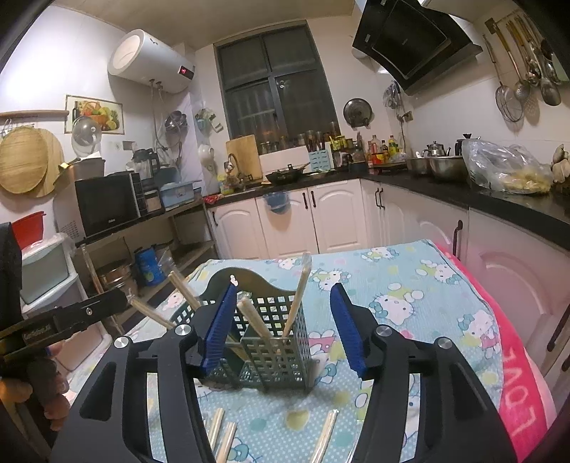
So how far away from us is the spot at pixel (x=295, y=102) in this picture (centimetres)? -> The spot at pixel (x=295, y=102) sits about 201 cm away.
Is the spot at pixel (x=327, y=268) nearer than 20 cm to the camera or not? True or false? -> False.
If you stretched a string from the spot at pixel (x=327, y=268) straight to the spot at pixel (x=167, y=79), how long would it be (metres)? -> I'd say 2.00 m.
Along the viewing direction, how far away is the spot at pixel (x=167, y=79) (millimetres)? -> 1358 mm from the camera.
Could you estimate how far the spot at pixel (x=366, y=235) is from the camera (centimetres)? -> I'd say 165 cm.
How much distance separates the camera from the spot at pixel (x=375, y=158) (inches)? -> 65 in from the camera.
